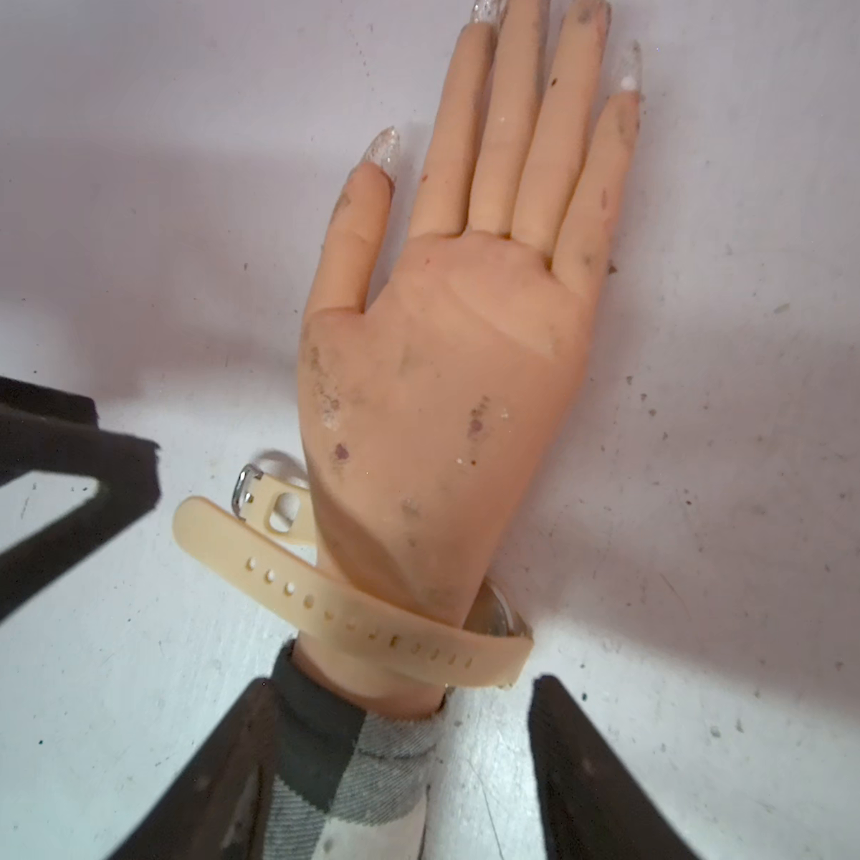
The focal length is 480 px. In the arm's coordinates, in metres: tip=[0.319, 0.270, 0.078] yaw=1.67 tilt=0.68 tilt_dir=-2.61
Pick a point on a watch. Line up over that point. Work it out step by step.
Watch: at (343, 611)
Where the gripper would land: (448, 668)
Error right in the picture ≈ -0.023 m
Error up in the picture ≈ 0.012 m
Picture right, in the arm's axes = (cos(yaw), sin(yaw)) = (cos(1.67), sin(1.67)) = (-0.099, 0.995)
Picture up, in the arm's axes = (-sin(yaw), cos(yaw)) = (-0.995, -0.099)
Move = error right × picture right + error up × picture up = -0.023 × (-0.099, 0.995) + 0.012 × (-0.995, -0.099) = (-0.010, -0.024) m
Target = tip + move = (0.319, 0.270) + (-0.010, -0.024) = (0.309, 0.246) m
Distance to move = √((-0.010)² + (-0.024)²) = 0.026 m
Lined up before the move (within 0.02 m)? 0.026 ≥ 0.02, so no
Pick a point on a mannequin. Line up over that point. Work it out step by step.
Mannequin: at (439, 373)
Where the gripper would land: (448, 668)
Error right in the picture ≈ -0.003 m
Error up in the picture ≈ 0.070 m
Picture right, in the arm's axes = (cos(yaw), sin(yaw)) = (cos(1.67), sin(1.67)) = (-0.099, 0.995)
Picture up, in the arm's axes = (-sin(yaw), cos(yaw)) = (-0.995, -0.099)
Move = error right × picture right + error up × picture up = -0.003 × (-0.099, 0.995) + 0.070 × (-0.995, -0.099) = (-0.069, -0.010) m
Target = tip + move = (0.319, 0.270) + (-0.069, -0.010) = (0.250, 0.260) m
Distance to move = √((-0.069)² + (-0.010)²) = 0.070 m
Lined up before the move (within 0.02 m)? 0.070 ≥ 0.02, so no
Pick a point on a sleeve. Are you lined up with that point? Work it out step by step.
Sleeve: at (343, 775)
Where the gripper would land: (448, 668)
Error right in the picture ≈ -0.029 m
Error up in the picture ≈ -0.029 m
Picture right, in the arm's axes = (cos(yaw), sin(yaw)) = (cos(1.67), sin(1.67)) = (-0.099, 0.995)
Picture up, in the arm's axes = (-sin(yaw), cos(yaw)) = (-0.995, -0.099)
Move = error right × picture right + error up × picture up = -0.029 × (-0.099, 0.995) + (-0.029) × (-0.995, -0.099) = (0.032, -0.026) m
Target = tip + move = (0.319, 0.270) + (0.032, -0.026) = (0.351, 0.244) m
Distance to move = √(0.032² + (-0.026)²) = 0.041 m
Lined up (within 0.02 m)? 0.041 ≥ 0.02, so no
